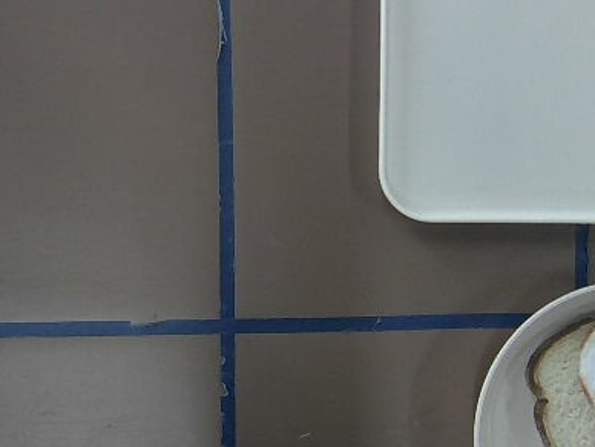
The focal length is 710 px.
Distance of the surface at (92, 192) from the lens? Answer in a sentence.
The camera sees the surface at (92, 192) at a depth of 45.9 centimeters.
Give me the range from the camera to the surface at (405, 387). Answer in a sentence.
From the look of it, the surface at (405, 387) is 48.0 centimeters from the camera.
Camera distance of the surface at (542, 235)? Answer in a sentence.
The photo places the surface at (542, 235) at a depth of 49.8 centimeters.
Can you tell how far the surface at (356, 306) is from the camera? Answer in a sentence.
The camera sees the surface at (356, 306) at a depth of 47.8 centimeters.
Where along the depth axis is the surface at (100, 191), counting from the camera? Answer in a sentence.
From the viewpoint of this photo, the surface at (100, 191) is 46.0 centimeters away.
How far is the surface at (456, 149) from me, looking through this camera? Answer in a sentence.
The surface at (456, 149) lies at roughly 49.0 centimeters from the camera.
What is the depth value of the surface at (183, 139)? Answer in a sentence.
From the viewpoint of this photo, the surface at (183, 139) is 46.9 centimeters away.
